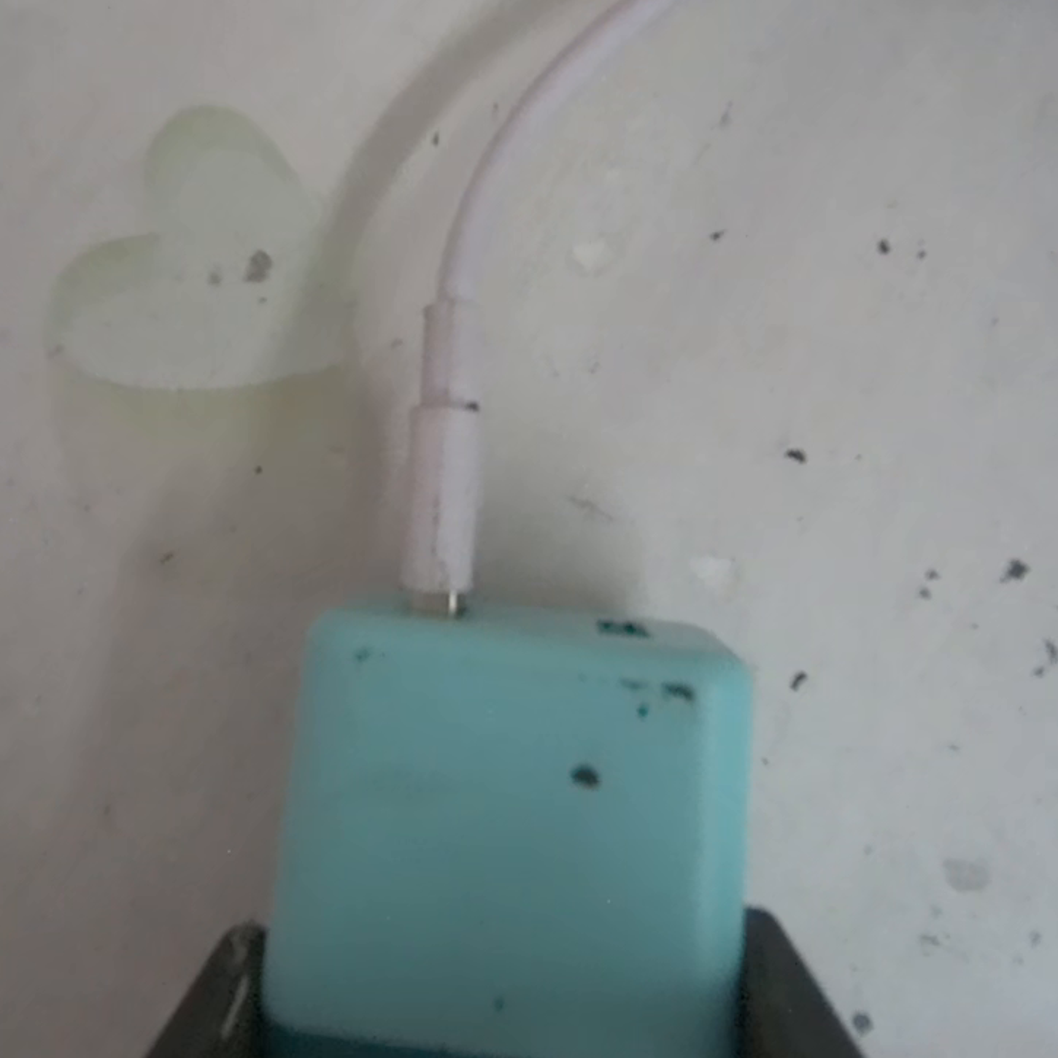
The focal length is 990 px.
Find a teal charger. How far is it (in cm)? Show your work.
Pixel: (507, 924)
Edge pixels: (275, 895), (741, 933)
Size in the image = sqrt((741 - 275)**2 + (933 - 895)**2) = 468 px
Real size ~ 4.0 cm
Distance from the camera = focal length * real size / size in the image = 990 * 4.0 / 468 = 8.5 cm
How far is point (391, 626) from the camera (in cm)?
8.8
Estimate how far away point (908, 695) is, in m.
0.115
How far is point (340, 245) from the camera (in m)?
0.117
